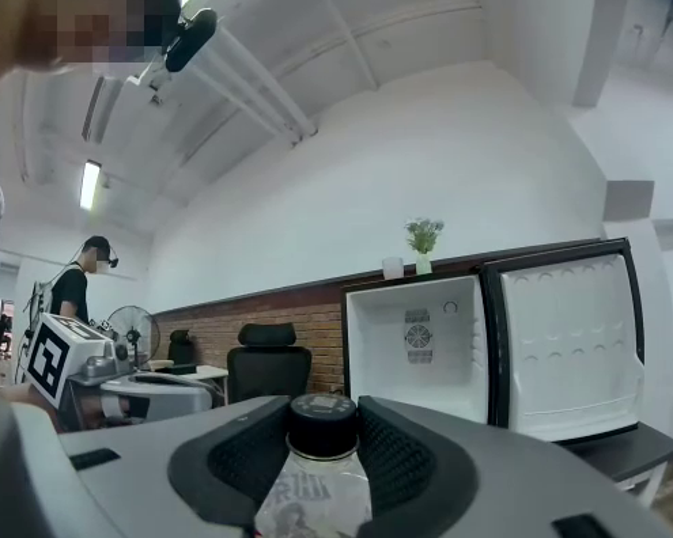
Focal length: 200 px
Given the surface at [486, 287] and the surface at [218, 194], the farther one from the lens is the surface at [218, 194].
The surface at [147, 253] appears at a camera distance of 3.4 m.
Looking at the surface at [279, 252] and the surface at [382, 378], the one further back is the surface at [279, 252].
